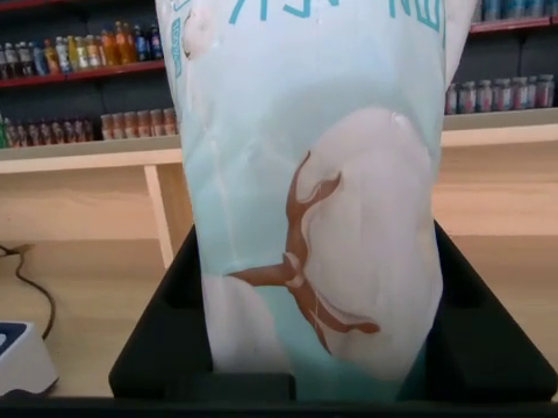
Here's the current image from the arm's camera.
Check which of the point at (144, 93) and the point at (340, 178) is farther from the camera. Reply in plain English.
The farther one is the point at (144, 93).

Check which of the point at (367, 204) and the point at (526, 281) is farther from the camera. Reply in plain English.
The farther one is the point at (526, 281).

Check which of the point at (76, 42) and the point at (240, 119) is farther from the camera. Reply in plain English.
The farther one is the point at (76, 42).

distance from camera to the point at (35, 260)? Use inches. Reply in plain English.
It's roughly 25.7 inches from the lens.

Could you tell me how far apart the point at (240, 119) and the point at (340, 178) really are? Use inches. Reply in plain English.
That's roughly 0.8 inches.

distance from the point at (76, 42) to the point at (144, 93)? Use inches. Reply in plain English.
Around 16.3 inches.

